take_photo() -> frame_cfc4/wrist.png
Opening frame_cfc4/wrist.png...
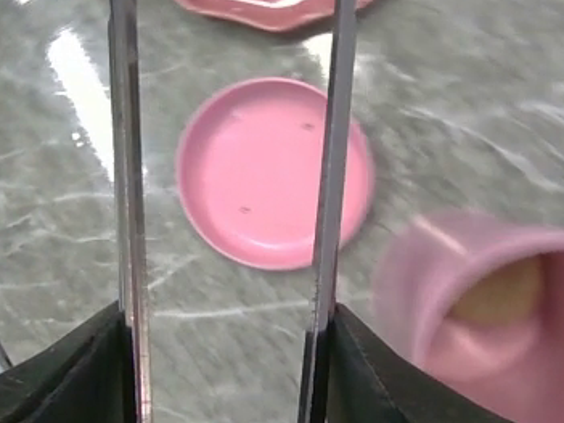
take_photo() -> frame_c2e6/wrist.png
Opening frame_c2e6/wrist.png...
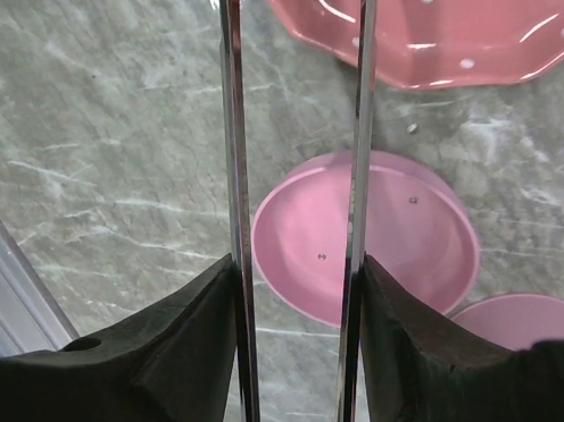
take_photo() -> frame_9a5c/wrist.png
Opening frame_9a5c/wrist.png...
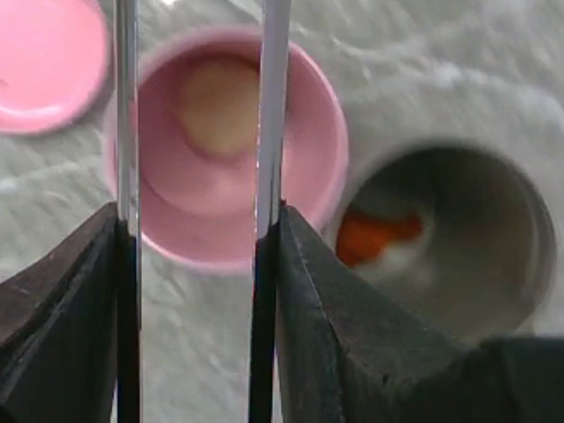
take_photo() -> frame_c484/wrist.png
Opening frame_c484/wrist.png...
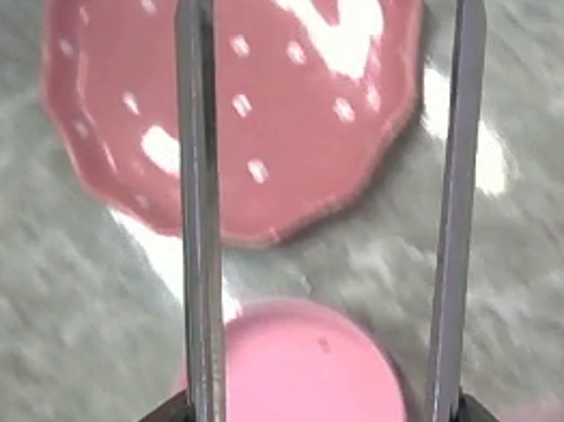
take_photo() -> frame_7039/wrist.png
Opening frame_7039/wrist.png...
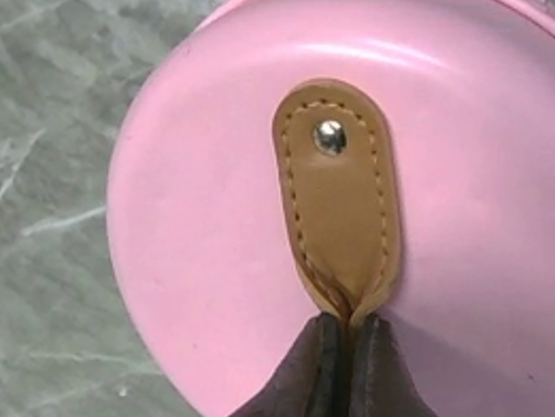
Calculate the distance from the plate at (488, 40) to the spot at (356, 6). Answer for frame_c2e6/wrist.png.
roughly 5.8 centimeters

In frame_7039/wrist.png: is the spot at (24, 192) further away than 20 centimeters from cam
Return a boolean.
true

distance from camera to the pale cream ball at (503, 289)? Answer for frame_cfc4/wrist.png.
roughly 36.4 centimeters

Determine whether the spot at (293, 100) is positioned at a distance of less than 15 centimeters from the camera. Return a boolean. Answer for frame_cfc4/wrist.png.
false

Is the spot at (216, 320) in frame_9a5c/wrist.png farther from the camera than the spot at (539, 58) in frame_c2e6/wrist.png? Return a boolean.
true

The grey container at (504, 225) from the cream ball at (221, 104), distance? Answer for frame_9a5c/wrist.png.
roughly 17.0 centimeters

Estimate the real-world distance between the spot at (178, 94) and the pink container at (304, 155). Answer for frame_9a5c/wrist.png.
roughly 12.0 centimeters

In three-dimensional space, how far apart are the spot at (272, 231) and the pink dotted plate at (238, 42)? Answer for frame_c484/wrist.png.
roughly 10.1 centimeters

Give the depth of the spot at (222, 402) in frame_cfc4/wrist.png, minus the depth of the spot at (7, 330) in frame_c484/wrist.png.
-6.9 centimeters

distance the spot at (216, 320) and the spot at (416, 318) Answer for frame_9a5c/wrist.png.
roughly 38.1 centimeters

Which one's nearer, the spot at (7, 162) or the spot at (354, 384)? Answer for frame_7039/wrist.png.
the spot at (354, 384)

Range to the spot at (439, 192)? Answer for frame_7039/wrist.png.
roughly 13.4 centimeters

